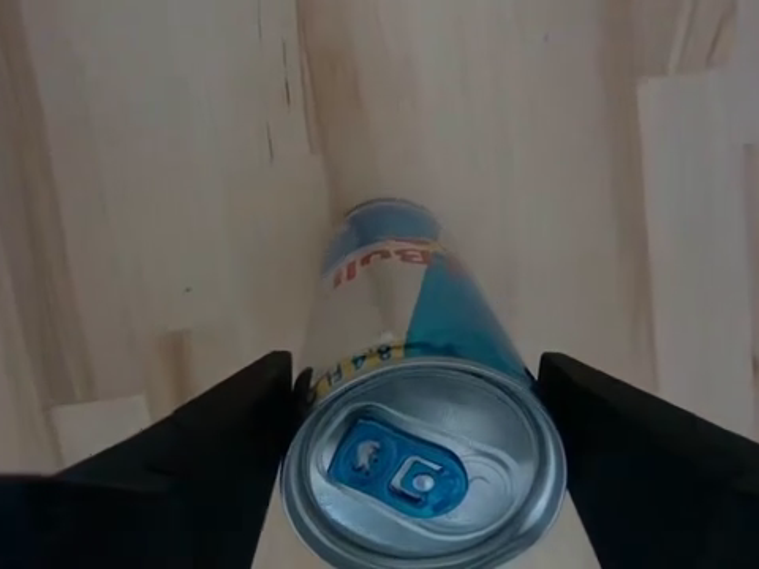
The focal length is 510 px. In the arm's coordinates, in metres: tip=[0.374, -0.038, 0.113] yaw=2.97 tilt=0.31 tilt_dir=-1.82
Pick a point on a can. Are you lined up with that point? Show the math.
Can: pixel (424, 467)
Spot straight below the gripper: (420, 378)
Offset right in the picture: about -0.001 m
Offset up in the picture: about -0.012 m
Picture right, in the arm's axes = (cos(yaw), sin(yaw)) = (cos(2.97), sin(2.97)) = (-0.985, 0.171)
Picture up, in the arm's axes = (-sin(yaw), cos(yaw)) = (-0.171, -0.985)
Move = offset right * picture right + offset up * picture up = -0.001 * (-0.985, 0.171) + (-0.012) * (-0.171, -0.985) = (0.003, 0.012) m
Target = tip + move = (0.374, -0.038) + (0.003, 0.012) = (0.377, -0.026) m
Length of the move = sqrt(0.003^2 + 0.012^2) = 0.012 m
Lined up (within 0.02 m)? 0.012 < 0.02, so yes
